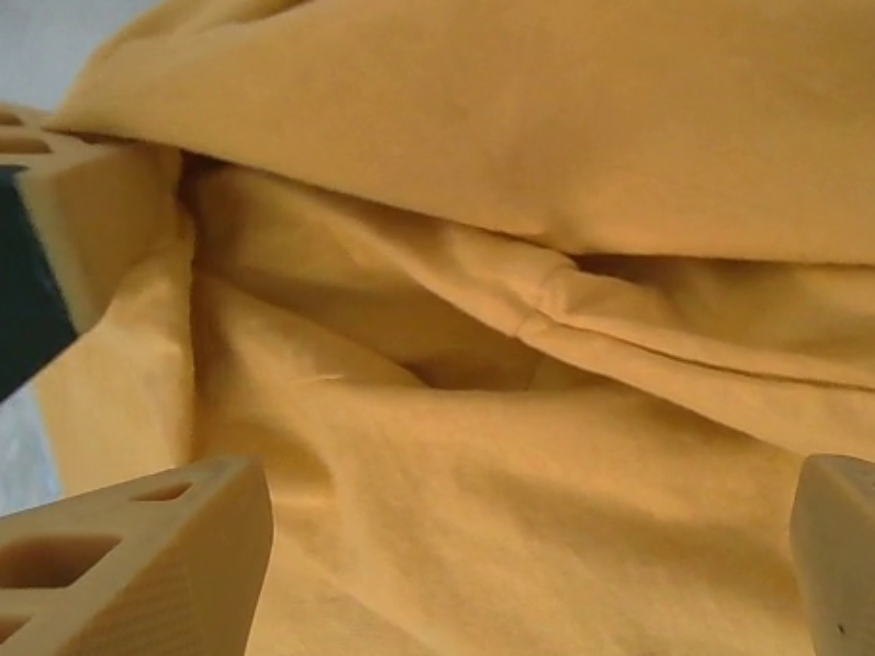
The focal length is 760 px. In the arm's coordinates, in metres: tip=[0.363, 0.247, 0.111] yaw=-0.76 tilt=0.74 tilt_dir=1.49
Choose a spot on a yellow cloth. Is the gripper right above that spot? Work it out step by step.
Yellow cloth: pixel (613, 194)
Spot straight below the gripper: (689, 417)
Offset right in the image: about -0.017 m
Offset up in the image: about 0.045 m
Image right, in the arm's axes = (cos(yaw), sin(yaw)) = (cos(-0.76), sin(-0.76)) = (0.725, -0.689)
Image up, in the arm's axes = (-sin(yaw), cos(yaw)) = (0.689, 0.725)
Move = offset right * image right + offset up * image up = -0.017 * (0.725, -0.689) + 0.045 * (0.689, 0.725) = (0.019, 0.044) m
New position = tip + move = (0.363, 0.247) + (0.019, 0.044) = (0.382, 0.291) m
Distance to move = sqrt(0.019^2 + 0.044^2) = 0.048 m
Lined up (within 0.02 m)? 0.048 >= 0.02, so no
